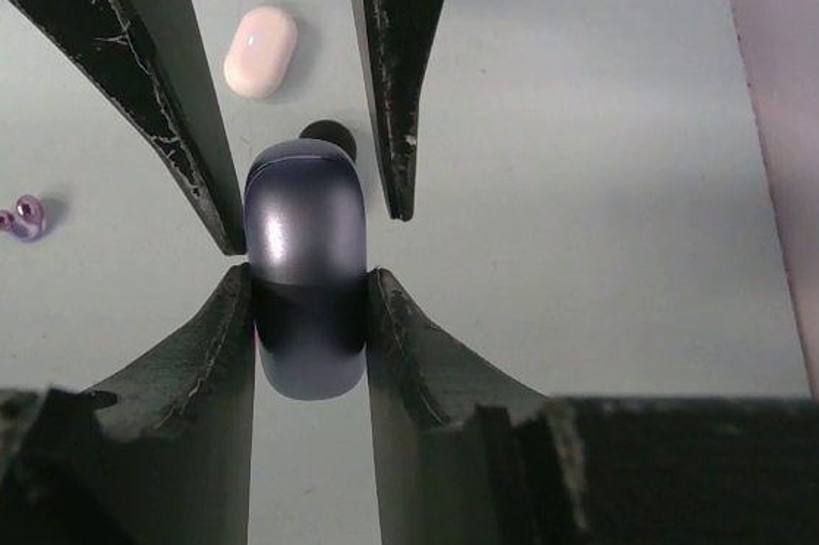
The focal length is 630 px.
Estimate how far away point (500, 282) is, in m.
0.426
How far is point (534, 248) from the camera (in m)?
0.436
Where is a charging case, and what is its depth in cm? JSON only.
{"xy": [306, 207], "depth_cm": 13.2}
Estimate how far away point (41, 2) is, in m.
0.101
